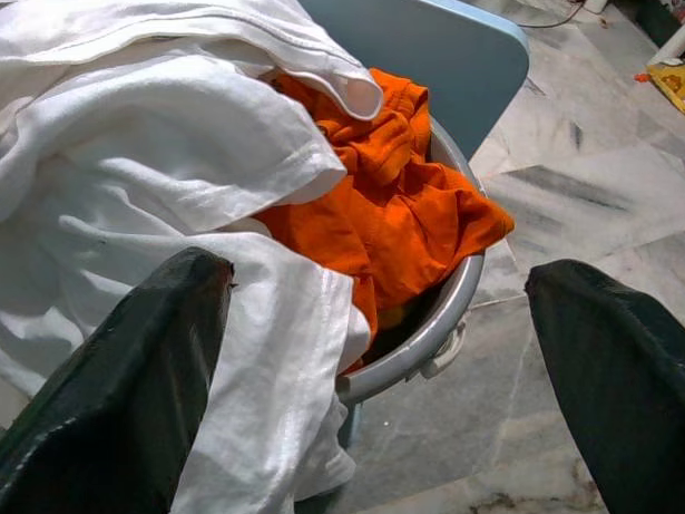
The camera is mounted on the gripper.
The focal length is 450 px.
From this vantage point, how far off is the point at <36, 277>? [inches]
Depth: 7.8 inches.

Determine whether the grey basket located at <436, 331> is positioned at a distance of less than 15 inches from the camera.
Yes.

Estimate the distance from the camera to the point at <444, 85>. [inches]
It's about 16.9 inches away.

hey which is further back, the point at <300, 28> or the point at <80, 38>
The point at <300, 28> is further.

